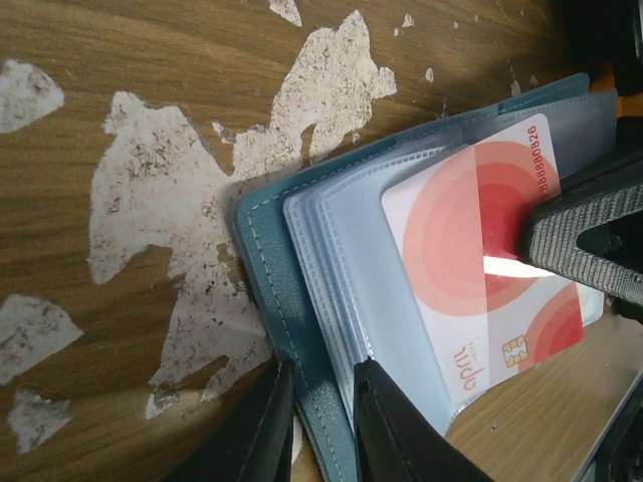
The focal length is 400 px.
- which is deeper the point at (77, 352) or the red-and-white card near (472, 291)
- That would be the red-and-white card near (472, 291).
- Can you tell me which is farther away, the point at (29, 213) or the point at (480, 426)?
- The point at (480, 426) is further.
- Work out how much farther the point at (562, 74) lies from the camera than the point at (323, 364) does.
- 106 millimeters more distance.
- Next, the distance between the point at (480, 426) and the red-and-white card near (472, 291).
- I'd say 93 millimeters.
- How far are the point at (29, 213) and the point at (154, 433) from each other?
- I'd say 47 millimeters.
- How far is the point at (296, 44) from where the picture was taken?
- Roughly 93 millimeters from the viewpoint.
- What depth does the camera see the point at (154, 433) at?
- Estimated at 78 millimeters.
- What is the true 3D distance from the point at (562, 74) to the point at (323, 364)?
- Best guess: 204 millimeters.
